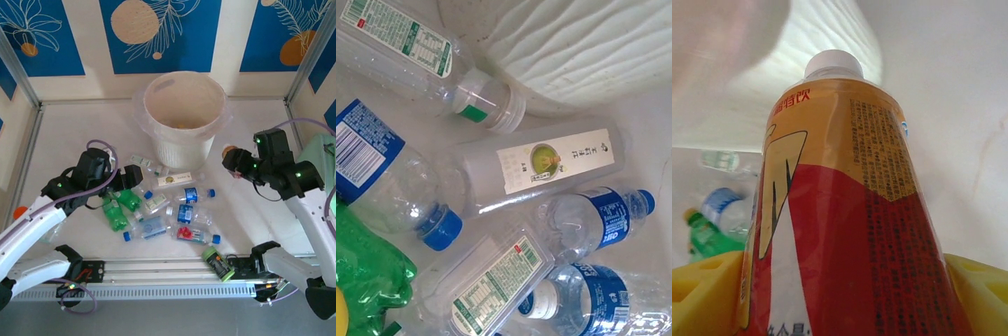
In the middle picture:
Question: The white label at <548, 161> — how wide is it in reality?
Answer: 3.3 centimeters

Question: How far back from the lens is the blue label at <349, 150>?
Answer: 20.5 centimeters

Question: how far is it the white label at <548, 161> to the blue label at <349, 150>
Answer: 14.6 centimeters

